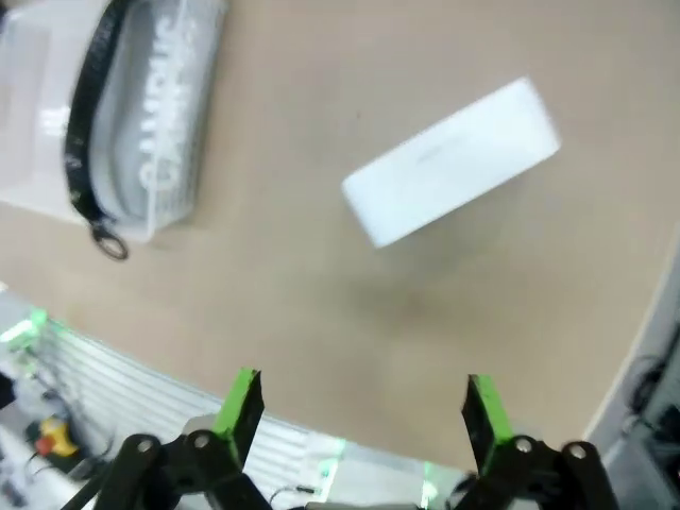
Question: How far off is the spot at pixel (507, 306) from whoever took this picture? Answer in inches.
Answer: about 11.3 inches

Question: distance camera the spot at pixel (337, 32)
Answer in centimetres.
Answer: about 26.4 centimetres

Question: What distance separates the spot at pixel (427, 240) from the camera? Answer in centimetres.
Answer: about 29.4 centimetres

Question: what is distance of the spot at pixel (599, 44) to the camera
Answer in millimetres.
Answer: about 206 millimetres

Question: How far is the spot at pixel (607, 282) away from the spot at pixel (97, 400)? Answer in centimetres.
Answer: about 72.0 centimetres

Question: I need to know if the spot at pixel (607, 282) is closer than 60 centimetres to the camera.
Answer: yes

